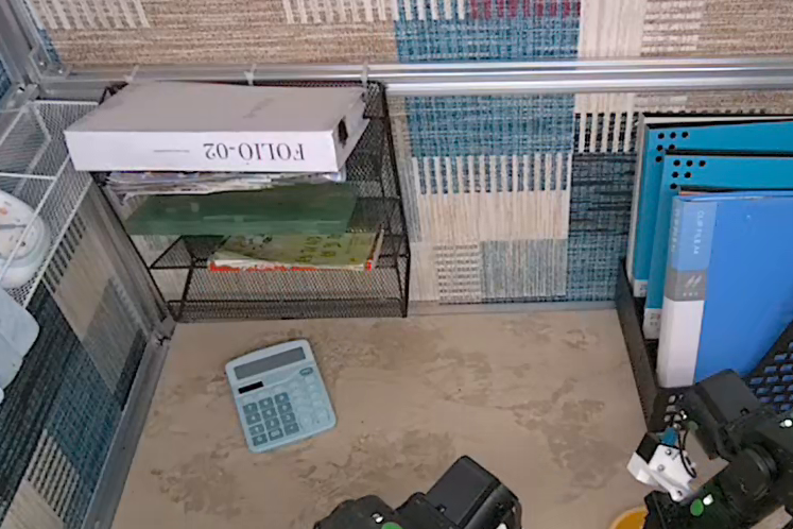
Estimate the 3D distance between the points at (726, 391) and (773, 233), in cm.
30.8
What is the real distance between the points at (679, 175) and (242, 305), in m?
0.69
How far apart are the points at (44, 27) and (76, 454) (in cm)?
51.7
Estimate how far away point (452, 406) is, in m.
1.12
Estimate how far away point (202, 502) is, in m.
1.02
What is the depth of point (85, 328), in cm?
108.2
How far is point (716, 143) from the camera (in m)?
1.01
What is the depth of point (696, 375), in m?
1.03
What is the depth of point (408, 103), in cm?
100.9
